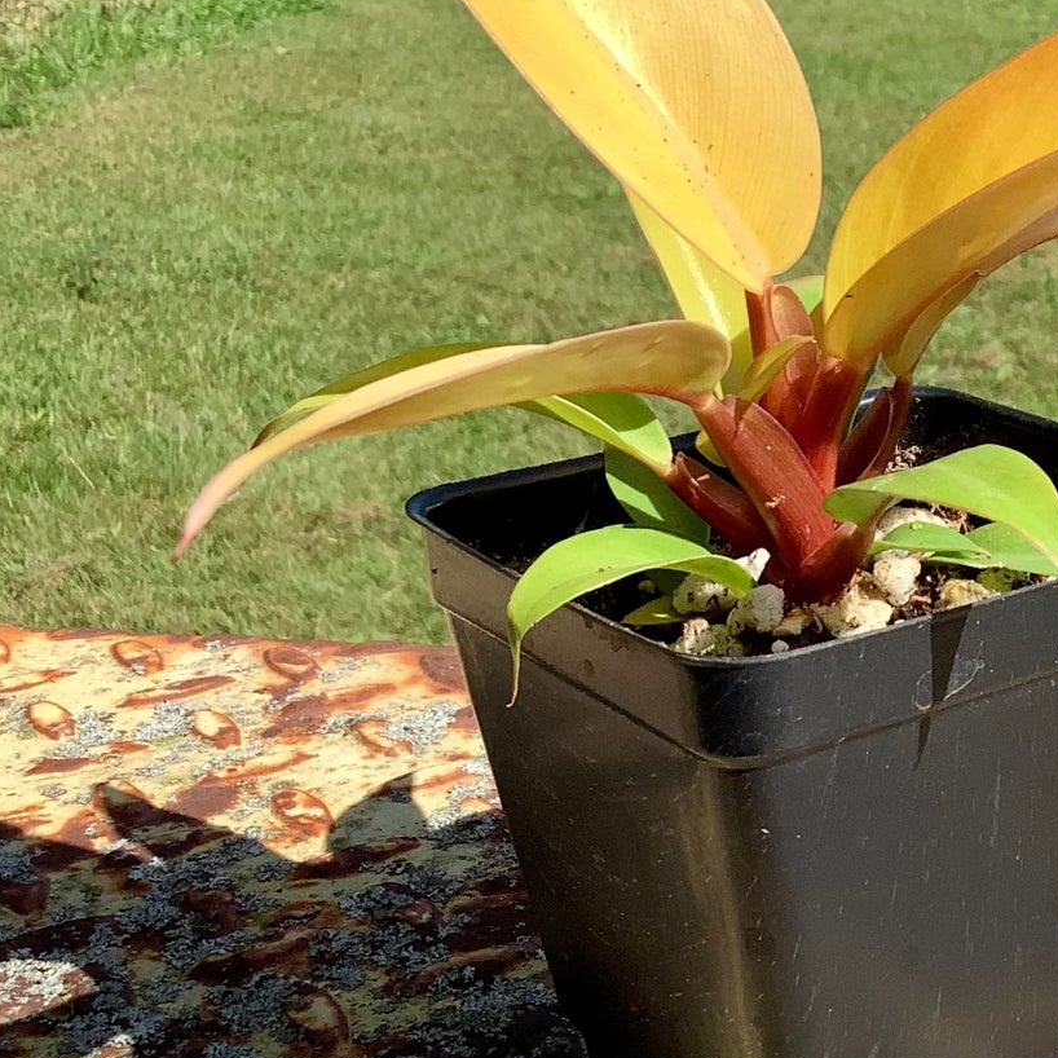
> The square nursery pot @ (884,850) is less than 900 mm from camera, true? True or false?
True
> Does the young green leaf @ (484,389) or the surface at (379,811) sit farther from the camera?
surface at (379,811)
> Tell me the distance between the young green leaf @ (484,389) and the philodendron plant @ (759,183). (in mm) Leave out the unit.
69
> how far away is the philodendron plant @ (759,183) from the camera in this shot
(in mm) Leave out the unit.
469
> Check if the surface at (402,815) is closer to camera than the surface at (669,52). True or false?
False
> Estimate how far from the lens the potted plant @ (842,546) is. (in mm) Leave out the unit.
479
